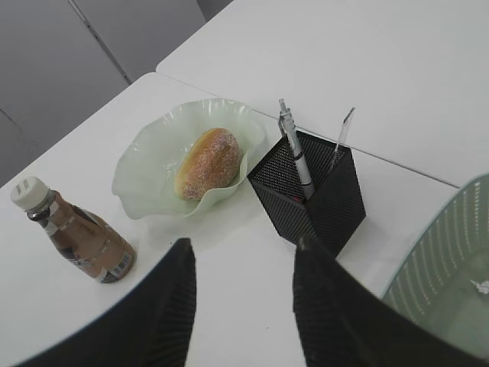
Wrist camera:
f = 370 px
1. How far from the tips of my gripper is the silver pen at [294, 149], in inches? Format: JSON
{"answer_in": 10.3}
